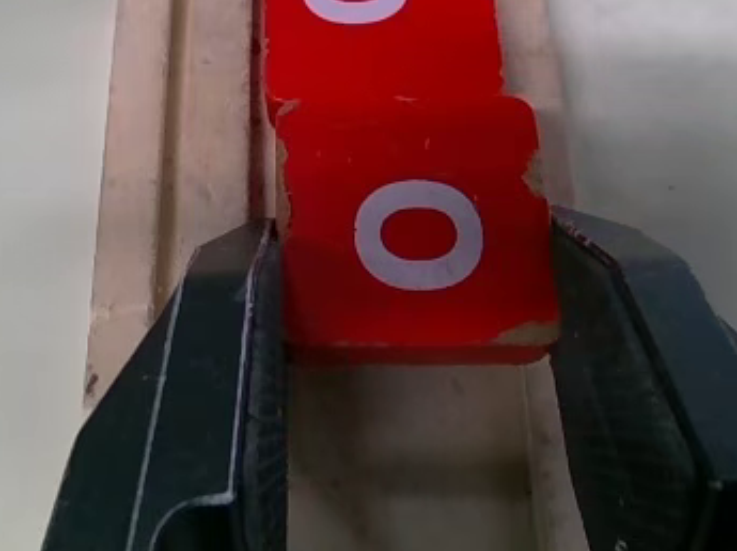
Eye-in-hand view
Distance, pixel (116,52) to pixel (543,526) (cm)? 8.1 centimetres
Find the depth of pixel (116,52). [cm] 11.2 centimetres
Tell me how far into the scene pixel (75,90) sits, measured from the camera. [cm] 11.2 centimetres
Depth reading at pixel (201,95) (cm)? 11.2 centimetres
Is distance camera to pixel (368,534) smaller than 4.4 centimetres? no
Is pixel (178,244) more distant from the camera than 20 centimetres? no
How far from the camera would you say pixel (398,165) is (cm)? 9.5 centimetres
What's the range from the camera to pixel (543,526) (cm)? 9.9 centimetres
